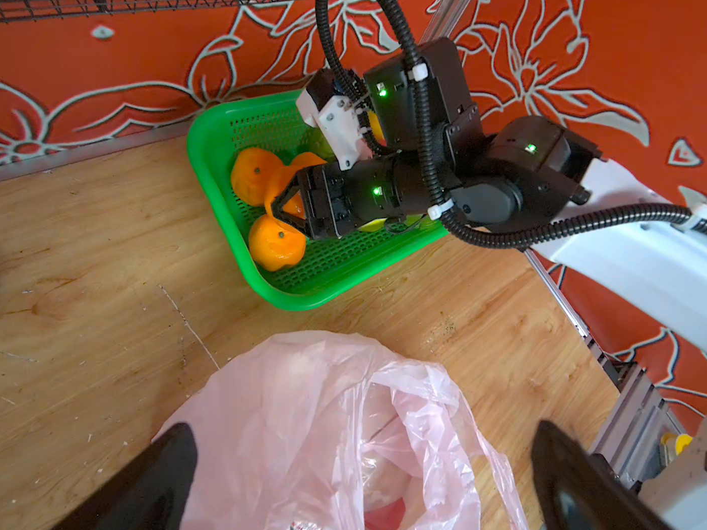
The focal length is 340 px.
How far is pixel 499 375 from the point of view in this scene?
54.1cm

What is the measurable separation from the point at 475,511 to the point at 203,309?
371mm

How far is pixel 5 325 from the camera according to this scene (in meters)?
0.36

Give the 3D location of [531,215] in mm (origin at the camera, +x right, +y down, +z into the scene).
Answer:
(118, -31, 220)

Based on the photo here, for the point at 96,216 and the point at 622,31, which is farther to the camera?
the point at 622,31

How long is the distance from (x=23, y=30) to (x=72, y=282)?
9.40 inches

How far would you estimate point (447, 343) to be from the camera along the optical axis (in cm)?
52.9

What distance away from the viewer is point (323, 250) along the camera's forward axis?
0.50 m

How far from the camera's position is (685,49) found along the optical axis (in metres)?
0.43

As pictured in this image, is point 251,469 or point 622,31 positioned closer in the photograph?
point 251,469

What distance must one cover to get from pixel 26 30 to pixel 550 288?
82.3cm

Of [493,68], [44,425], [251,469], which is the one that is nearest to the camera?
[251,469]

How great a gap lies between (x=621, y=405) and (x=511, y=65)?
61.0 centimetres

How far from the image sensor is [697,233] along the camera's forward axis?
0.19 meters

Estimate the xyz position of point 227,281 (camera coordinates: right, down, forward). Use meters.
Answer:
(-0.164, 0.019, 0.449)

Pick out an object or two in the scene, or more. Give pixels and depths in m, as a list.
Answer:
- green basket [318,297]: 0.381 m

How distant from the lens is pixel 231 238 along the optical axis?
1.210 feet

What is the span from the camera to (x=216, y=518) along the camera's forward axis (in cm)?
27.1
